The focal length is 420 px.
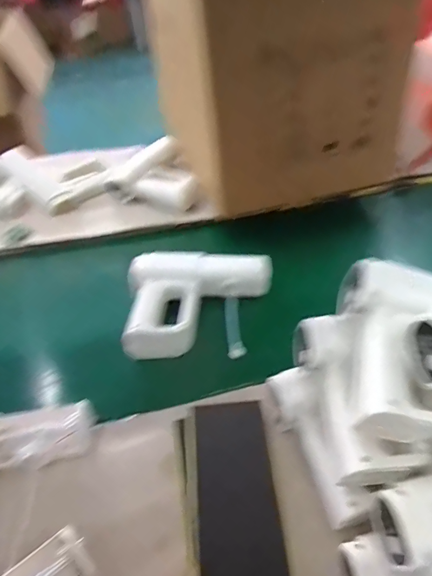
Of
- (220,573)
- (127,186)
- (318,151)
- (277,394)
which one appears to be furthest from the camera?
(127,186)

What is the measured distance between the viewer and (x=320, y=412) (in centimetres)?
43.9

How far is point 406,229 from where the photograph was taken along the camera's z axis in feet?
3.795

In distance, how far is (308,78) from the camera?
0.722m

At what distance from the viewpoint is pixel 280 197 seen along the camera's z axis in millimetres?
831

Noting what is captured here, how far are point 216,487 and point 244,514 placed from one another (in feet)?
0.218

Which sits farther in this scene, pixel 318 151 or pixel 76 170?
pixel 76 170

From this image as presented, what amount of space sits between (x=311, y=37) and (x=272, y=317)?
21.99 inches

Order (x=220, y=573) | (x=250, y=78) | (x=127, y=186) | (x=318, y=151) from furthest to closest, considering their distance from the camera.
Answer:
(x=127, y=186) > (x=318, y=151) > (x=250, y=78) > (x=220, y=573)

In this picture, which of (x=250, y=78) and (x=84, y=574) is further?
(x=250, y=78)

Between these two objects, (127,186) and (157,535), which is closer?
(157,535)

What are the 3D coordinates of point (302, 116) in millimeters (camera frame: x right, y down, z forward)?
(151, -295, 755)

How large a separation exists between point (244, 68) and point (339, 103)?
0.621 feet

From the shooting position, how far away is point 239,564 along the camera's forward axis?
61.8 centimetres

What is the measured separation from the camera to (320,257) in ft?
3.231

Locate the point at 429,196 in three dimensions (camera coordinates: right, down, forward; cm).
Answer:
(55.7, -23.6, 110.2)

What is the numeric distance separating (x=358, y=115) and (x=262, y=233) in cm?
27.5

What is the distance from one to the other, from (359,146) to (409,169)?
230 mm

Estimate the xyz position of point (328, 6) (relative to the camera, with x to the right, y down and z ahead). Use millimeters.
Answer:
(171, -422, 673)

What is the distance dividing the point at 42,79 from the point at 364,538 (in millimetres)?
1704

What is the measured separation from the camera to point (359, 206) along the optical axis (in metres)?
0.943

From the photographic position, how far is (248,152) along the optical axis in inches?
29.86

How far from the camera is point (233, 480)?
63.5 centimetres
